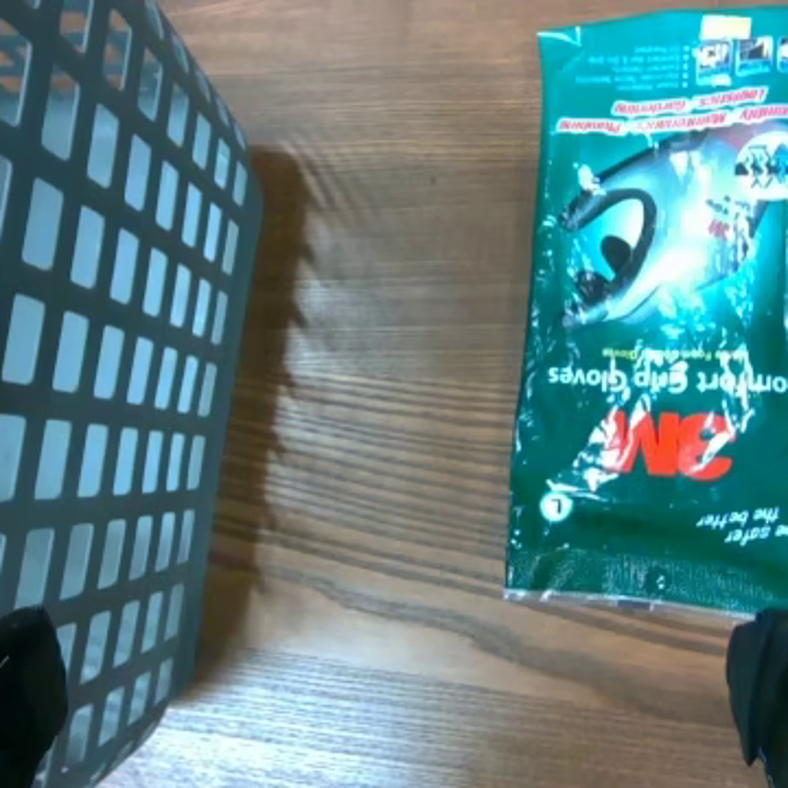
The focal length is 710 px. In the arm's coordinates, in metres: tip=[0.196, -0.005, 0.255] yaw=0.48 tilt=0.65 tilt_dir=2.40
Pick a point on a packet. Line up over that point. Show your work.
Packet: at (670, 423)
Where the gripper would land: (535, 542)
Error right in the image ≈ 0.064 m
Error up in the image ≈ 0.057 m
Image right, in the arm's axes = (cos(yaw), sin(yaw)) = (cos(0.48), sin(0.48)) = (0.887, 0.462)
Image up, in the arm's axes = (-sin(yaw), cos(yaw)) = (-0.462, 0.887)
Move = error right × image right + error up × image up = 0.064 × (0.887, 0.462) + 0.057 × (-0.462, 0.887) = (0.030, 0.080) m
Target = tip + move = (0.196, -0.005) + (0.030, 0.080) = (0.226, 0.075) m
Distance to move = √(0.030² + 0.080²) = 0.085 m
Lined up before moving (within 0.02 m)? 0.085 ≥ 0.02, so no
